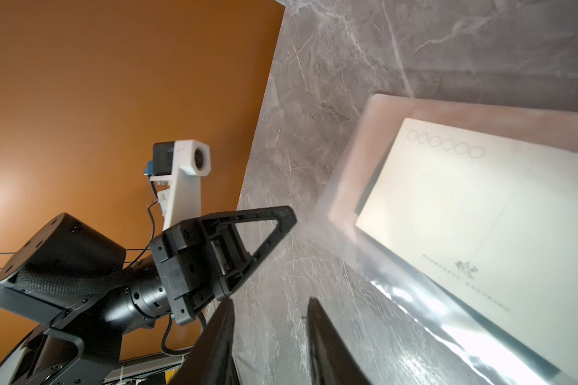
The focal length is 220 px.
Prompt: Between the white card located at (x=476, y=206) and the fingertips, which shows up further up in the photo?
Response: The white card located at (x=476, y=206).

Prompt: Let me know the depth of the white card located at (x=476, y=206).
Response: About 5.6 inches.

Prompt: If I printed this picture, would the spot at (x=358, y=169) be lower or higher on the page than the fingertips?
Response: Higher.

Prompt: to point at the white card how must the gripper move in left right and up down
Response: Right by 5.2 inches and up by 0.5 inches.

